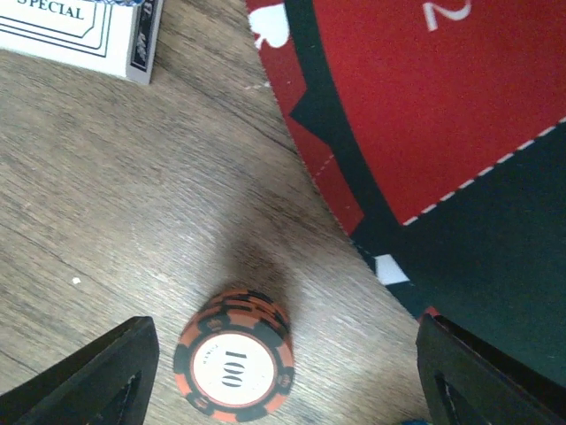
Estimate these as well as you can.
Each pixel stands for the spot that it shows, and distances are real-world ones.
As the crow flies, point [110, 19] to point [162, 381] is 5.3 inches.
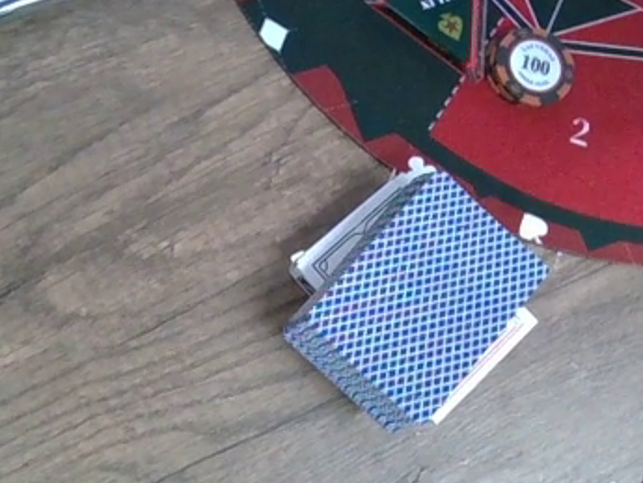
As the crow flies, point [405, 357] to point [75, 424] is 5.4 inches.
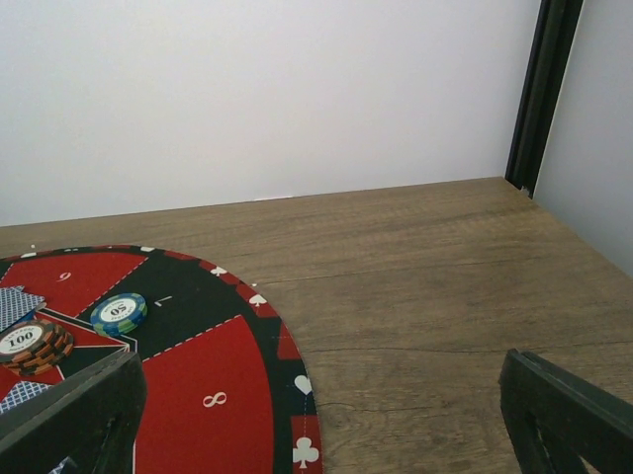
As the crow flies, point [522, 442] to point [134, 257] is 14.6 inches.
